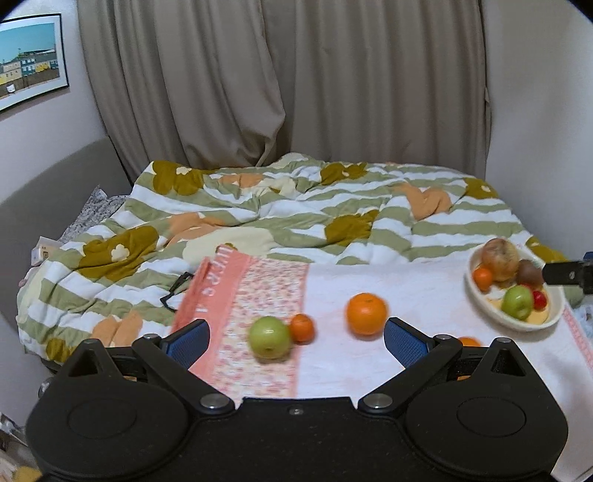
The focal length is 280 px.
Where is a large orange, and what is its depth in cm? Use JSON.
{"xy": [367, 313], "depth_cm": 33.9}
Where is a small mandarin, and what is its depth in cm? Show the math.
Pixel: (302, 327)
Endpoints: (298, 313), (306, 344)
Size in pixels = √((306 − 298)² + (344 − 313)²) = 32 px
True size ≈ 4.2 cm
Distance = focal length × true size ÷ size in pixels = 280 × 4.2 ÷ 32 = 36.8 cm
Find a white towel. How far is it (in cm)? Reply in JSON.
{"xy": [389, 289], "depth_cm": 41.6}
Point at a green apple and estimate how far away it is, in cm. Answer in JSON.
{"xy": [269, 336], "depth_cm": 32.3}
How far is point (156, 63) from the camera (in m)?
1.057
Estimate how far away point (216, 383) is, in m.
0.318
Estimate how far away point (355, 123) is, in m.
1.329
